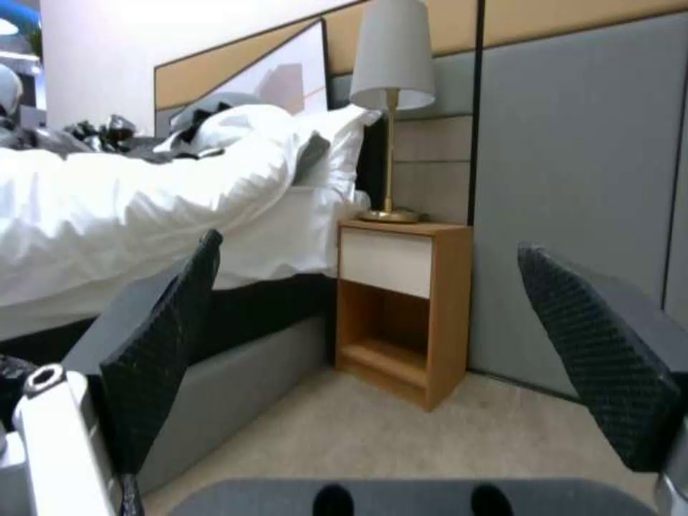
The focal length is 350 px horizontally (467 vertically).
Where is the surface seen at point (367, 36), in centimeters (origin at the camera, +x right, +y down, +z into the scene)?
(7.3, -55.8, 116.5)

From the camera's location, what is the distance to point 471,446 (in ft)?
3.028

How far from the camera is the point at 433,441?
943 millimetres

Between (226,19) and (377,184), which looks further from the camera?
(226,19)

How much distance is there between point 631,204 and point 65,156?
4.531 ft

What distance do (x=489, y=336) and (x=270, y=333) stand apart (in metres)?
0.777

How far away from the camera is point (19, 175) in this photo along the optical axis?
0.527 m

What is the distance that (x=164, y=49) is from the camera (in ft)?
7.459

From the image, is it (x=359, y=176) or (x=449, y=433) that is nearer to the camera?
(x=449, y=433)

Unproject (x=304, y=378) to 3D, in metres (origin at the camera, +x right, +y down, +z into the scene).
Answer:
(-0.143, 0.320, 1.222)

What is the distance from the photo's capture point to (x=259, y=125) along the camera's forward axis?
1027 mm

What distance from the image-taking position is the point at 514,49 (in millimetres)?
1150

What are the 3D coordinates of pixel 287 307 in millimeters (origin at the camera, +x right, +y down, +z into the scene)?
(-180, 116, 1084)

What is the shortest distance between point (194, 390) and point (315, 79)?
3.623ft

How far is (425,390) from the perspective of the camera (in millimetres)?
1084

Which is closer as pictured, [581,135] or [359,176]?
[581,135]

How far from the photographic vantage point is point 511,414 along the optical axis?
1.073 metres

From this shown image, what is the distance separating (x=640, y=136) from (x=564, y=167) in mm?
190

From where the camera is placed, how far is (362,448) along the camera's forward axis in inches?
35.47

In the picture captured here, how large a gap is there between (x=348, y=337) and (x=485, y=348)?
50.2 centimetres

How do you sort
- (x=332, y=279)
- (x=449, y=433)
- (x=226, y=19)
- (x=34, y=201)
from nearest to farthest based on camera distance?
(x=34, y=201)
(x=449, y=433)
(x=332, y=279)
(x=226, y=19)

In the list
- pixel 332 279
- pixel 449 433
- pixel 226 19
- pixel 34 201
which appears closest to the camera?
pixel 34 201

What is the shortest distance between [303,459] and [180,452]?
0.284m
